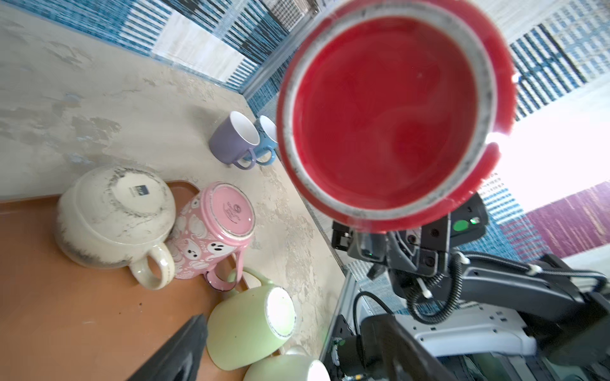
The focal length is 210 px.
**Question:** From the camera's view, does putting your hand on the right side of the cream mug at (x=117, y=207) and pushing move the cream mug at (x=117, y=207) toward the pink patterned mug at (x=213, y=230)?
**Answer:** no

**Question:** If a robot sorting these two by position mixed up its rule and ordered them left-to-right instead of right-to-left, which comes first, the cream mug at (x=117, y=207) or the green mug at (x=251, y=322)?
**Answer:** the cream mug

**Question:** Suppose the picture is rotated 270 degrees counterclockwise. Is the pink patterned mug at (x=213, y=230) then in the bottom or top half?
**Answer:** top

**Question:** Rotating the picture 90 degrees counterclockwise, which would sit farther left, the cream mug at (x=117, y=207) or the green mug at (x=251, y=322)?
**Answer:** the cream mug

